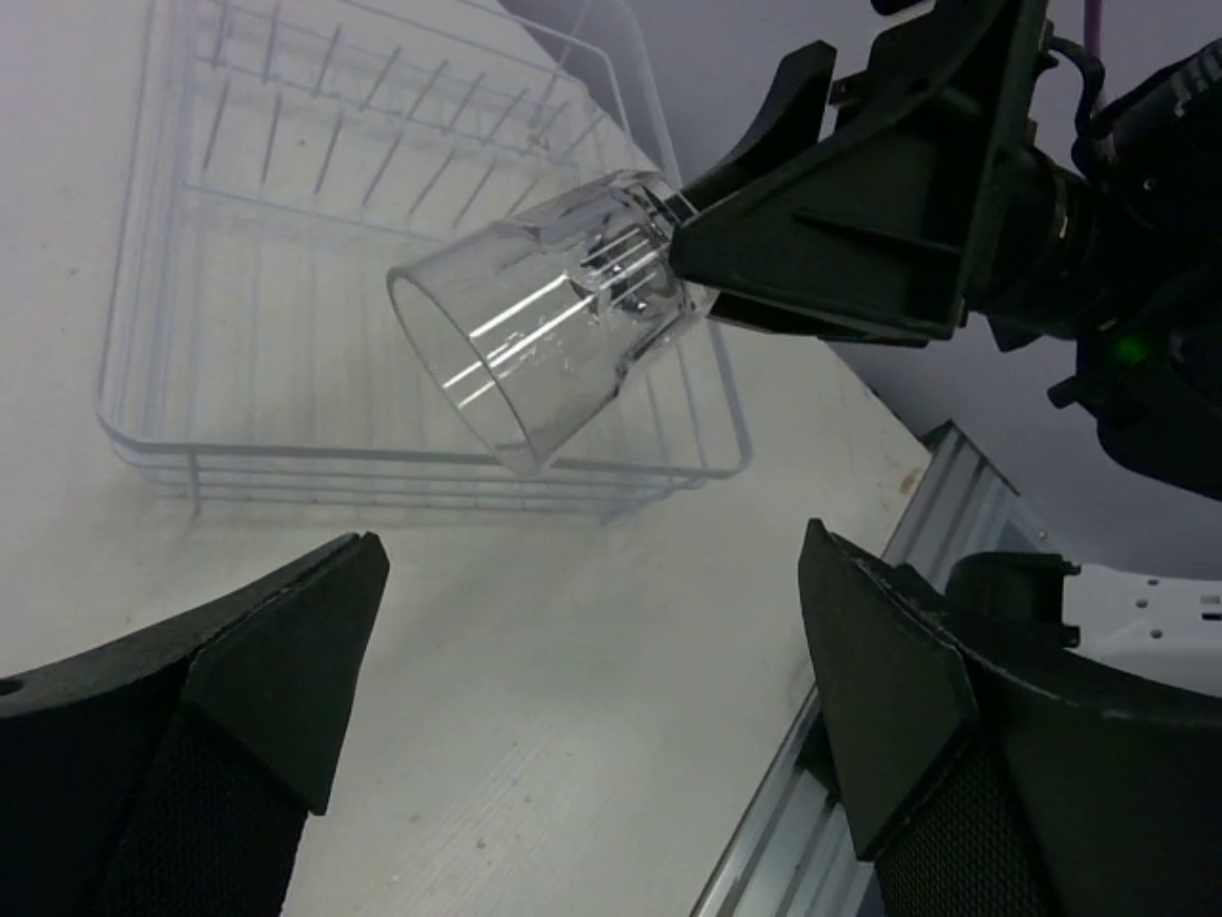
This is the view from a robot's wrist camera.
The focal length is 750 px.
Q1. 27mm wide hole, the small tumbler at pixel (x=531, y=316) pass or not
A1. No.

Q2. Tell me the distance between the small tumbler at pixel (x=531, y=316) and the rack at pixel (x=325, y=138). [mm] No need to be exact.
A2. 433

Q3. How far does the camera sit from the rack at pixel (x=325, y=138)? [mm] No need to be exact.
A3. 514

